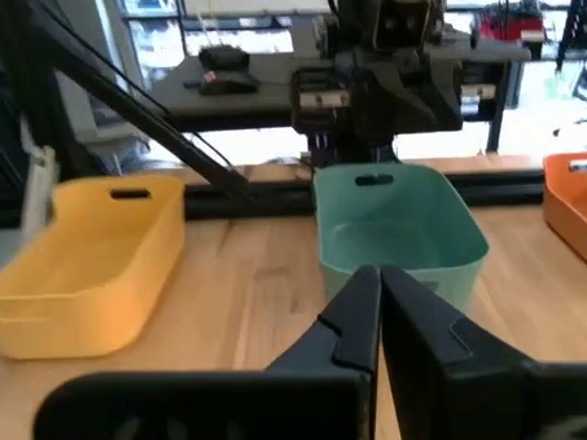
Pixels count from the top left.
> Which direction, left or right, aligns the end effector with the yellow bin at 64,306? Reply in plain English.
To line up with the yellow bin at 64,306, the gripper must shift left.
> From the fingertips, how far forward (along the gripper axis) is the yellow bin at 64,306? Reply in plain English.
The approach depth from the fingertips to the yellow bin at 64,306 is about 0.168m.
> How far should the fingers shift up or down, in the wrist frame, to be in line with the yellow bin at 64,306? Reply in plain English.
Viewed through the wrist-mounted camera, the yellow bin at 64,306 is displaced vertically from the gripper's boresight by 0.120m down.
